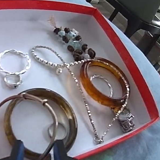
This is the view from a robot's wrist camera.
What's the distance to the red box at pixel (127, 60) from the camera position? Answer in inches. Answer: In this image, the depth of the red box at pixel (127, 60) is roughly 9.4 inches.
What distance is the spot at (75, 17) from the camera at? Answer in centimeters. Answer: The spot at (75, 17) sits 26.7 centimeters from the camera.
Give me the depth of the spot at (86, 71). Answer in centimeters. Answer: The distance from the camera to the spot at (86, 71) is 20.9 centimeters.
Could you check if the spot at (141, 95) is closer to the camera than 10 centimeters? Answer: No.
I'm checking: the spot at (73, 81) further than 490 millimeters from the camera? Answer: No.
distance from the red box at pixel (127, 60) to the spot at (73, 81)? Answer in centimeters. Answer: Taking depth into account, the red box at pixel (127, 60) and the spot at (73, 81) are 9.0 centimeters apart.
